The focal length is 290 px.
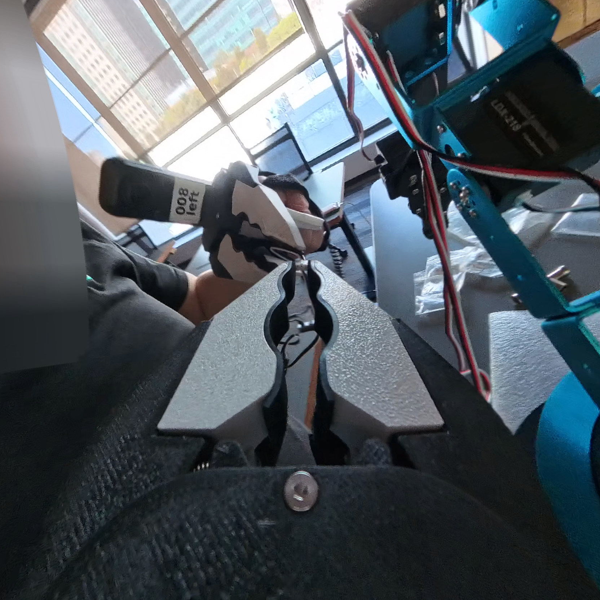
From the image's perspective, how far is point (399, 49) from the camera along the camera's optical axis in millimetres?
128

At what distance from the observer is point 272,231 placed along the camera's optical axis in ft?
0.578

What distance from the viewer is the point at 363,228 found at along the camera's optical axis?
8.177 ft

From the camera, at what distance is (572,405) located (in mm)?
116

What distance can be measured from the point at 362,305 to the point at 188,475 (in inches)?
2.77

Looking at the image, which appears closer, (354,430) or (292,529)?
(292,529)

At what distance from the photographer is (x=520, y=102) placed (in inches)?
3.92

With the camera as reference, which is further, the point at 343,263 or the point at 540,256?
the point at 343,263

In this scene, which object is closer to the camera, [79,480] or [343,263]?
[79,480]

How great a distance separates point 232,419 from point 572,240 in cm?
32.4

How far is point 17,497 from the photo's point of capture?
0.161 metres

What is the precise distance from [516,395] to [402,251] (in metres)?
0.211

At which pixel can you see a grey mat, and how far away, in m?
[521, 363], 0.205 m

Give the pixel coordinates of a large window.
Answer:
(184, 56)

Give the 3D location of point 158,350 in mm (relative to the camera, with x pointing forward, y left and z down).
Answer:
(260, 124, 44)

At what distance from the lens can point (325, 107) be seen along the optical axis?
9.804 ft

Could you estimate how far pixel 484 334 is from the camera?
237 mm

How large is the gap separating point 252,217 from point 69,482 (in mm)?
176

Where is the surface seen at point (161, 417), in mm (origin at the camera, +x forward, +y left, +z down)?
(68, 31, 26)
